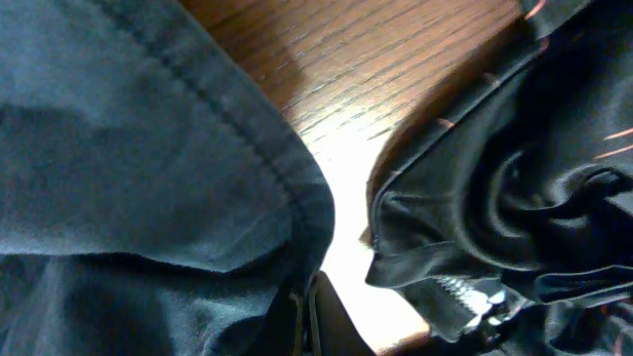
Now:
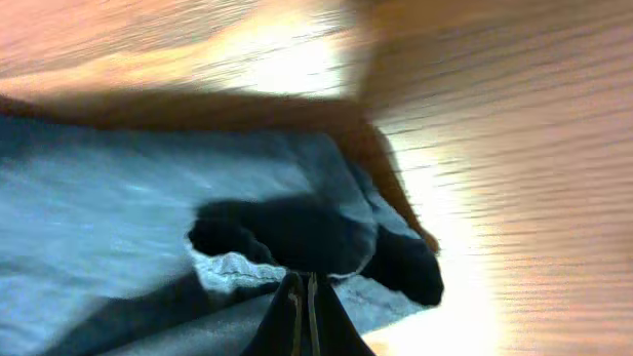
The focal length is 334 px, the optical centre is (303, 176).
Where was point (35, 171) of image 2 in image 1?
out of view
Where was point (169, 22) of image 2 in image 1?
out of view
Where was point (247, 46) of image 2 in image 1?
out of view
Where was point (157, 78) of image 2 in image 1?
out of view
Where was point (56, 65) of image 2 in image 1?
out of view
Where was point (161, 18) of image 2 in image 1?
out of view
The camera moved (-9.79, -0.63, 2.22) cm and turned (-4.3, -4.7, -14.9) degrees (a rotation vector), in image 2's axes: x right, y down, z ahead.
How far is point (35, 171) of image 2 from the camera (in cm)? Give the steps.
Match in image 1: out of view, so can't triangulate
Depth by eye ≈ 14.0 cm
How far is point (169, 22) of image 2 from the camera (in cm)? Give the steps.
Match in image 1: out of view, so can't triangulate
Depth by eye ≈ 9.6 cm
